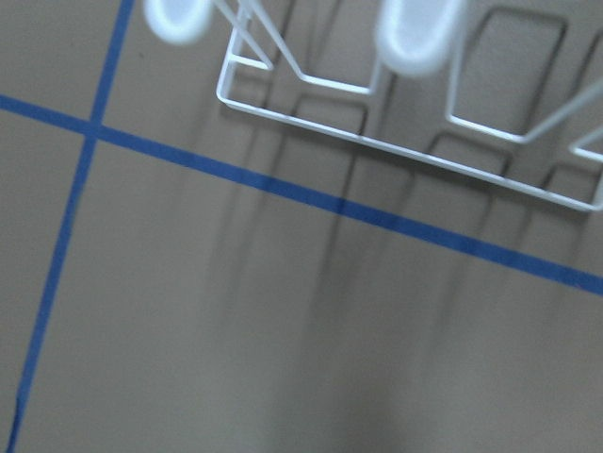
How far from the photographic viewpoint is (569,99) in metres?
0.245

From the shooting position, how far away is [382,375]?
266 mm

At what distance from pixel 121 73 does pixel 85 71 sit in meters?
0.028

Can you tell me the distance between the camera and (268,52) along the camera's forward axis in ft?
0.900

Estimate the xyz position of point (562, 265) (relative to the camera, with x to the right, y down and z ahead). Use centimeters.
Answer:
(14.8, 2.3, 24.7)

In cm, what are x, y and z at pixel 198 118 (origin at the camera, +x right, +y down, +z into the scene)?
(-6.8, -7.0, 28.5)

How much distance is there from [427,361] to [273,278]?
0.106 metres

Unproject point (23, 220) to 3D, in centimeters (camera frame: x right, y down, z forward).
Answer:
(-19.9, -0.3, 31.0)

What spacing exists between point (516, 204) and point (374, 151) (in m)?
0.087

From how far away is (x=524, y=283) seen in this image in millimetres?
251

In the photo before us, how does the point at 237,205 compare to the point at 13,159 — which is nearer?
the point at 237,205

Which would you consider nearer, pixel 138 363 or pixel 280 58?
pixel 280 58

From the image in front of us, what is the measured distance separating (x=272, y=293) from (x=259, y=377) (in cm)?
5.5

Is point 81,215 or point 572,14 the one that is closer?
point 572,14

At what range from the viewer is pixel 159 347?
292 mm

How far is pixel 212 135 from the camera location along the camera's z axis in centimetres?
28.3

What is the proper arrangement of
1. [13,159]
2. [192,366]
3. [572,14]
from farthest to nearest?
1. [13,159]
2. [192,366]
3. [572,14]

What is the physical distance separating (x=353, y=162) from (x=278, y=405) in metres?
0.160

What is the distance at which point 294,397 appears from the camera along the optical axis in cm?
27.6

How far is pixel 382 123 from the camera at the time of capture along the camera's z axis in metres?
0.262

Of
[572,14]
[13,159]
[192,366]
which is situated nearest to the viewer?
[572,14]

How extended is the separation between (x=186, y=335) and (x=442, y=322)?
164 mm

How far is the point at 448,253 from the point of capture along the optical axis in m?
0.258
